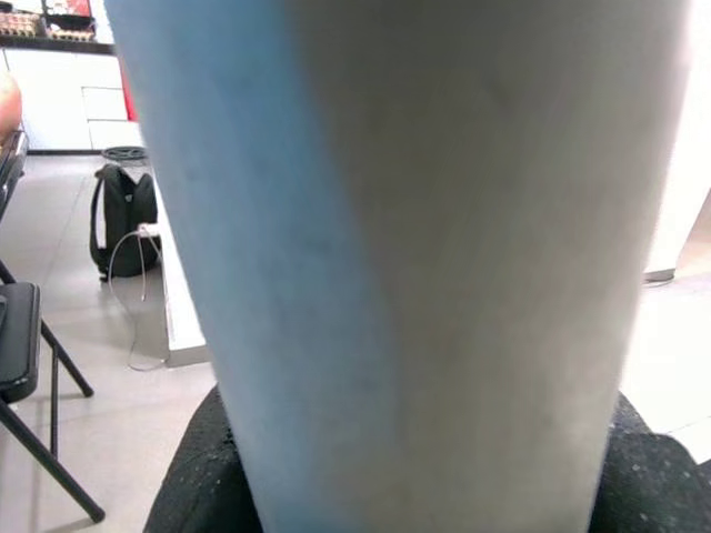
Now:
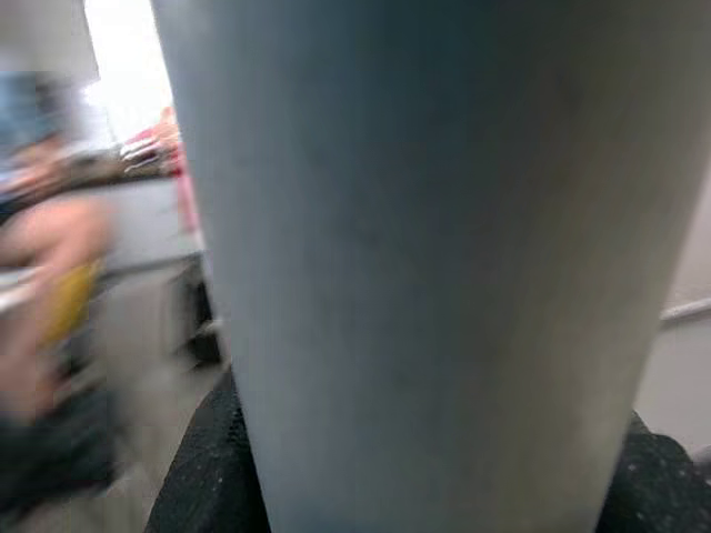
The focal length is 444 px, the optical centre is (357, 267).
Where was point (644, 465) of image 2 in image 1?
on the gripper
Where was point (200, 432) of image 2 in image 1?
on the gripper
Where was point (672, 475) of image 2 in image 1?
on the gripper
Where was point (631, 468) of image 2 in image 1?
on the gripper
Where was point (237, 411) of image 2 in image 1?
on the gripper
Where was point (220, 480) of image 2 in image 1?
on the gripper
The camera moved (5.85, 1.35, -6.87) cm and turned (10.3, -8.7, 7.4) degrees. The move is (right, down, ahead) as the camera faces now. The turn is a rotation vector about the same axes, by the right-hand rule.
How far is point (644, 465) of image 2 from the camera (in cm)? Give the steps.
Same point in image 1: it moves with the camera, so can't triangulate
Estimated depth ≈ 6.2 cm
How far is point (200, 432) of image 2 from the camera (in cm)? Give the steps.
Same point in image 1: it moves with the camera, so can't triangulate
Estimated depth ≈ 6.4 cm
